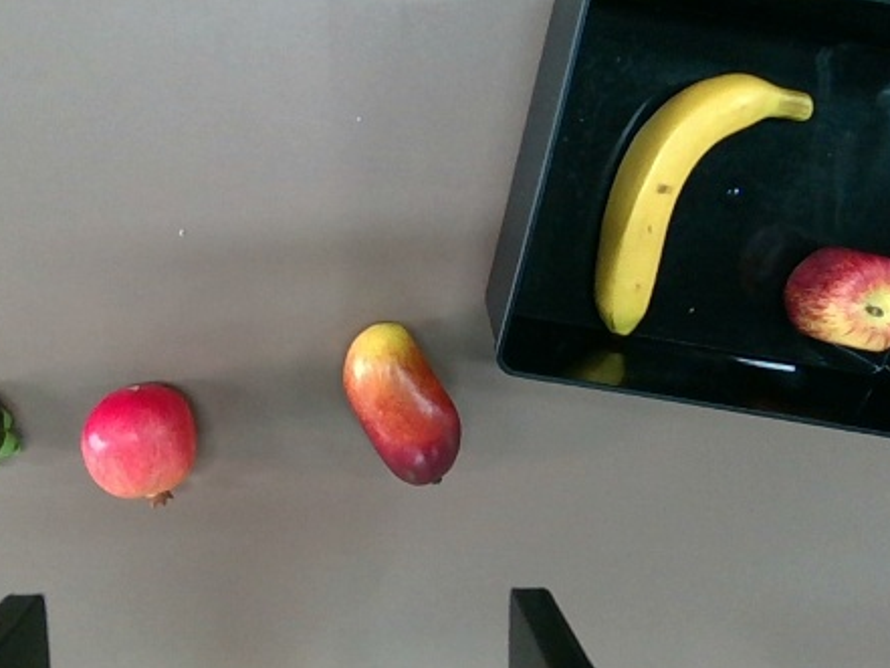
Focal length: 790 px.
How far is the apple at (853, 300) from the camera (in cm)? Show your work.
True size: about 6.1 cm
Edge pixels: (844, 348), (863, 253)
Size in pixels = sqrt((863 - 844)^2 + (348 - 253)^2) = 97 px
Depth = focal length * true size / size in pixels = 790 * 6.1 / 97 = 49.7 cm
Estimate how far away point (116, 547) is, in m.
0.618
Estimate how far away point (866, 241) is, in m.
0.542
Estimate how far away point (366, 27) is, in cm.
50.1
